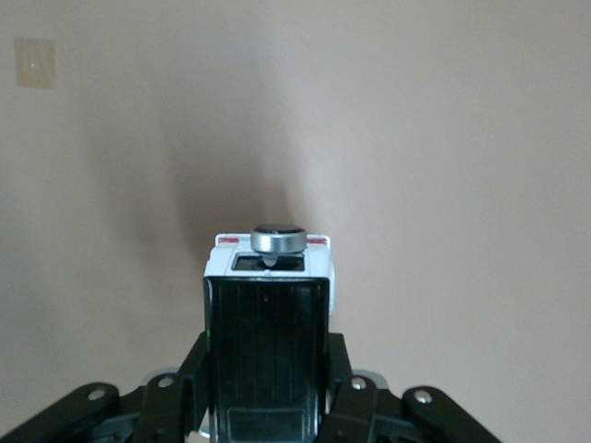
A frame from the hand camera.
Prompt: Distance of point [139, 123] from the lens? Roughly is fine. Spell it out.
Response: Twenty-three centimetres.

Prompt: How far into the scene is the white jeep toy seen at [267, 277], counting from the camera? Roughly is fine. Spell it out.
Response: Thirteen centimetres.

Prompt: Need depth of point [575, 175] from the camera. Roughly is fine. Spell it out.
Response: Twenty-six centimetres.

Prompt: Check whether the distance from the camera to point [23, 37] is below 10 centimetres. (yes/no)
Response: No.

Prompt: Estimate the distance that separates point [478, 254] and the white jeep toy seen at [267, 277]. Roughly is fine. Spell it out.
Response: Twenty centimetres.

